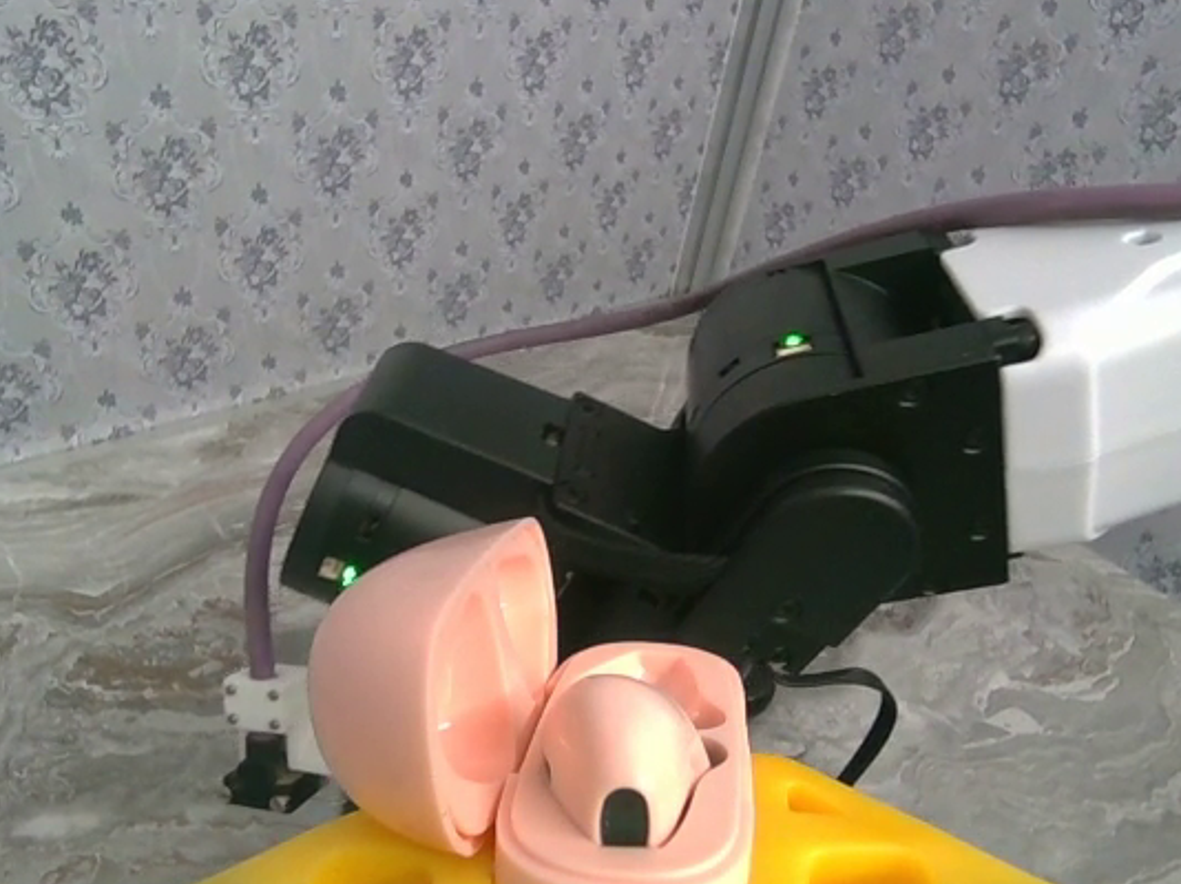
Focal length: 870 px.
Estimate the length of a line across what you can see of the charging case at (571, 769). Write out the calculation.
True size ~ 3.5 cm
Edge pixels: (330, 769), (750, 769)
Apparent size = 750 - 330 = 420 px
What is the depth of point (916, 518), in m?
0.18
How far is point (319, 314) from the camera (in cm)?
67.0
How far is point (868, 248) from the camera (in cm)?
21.1
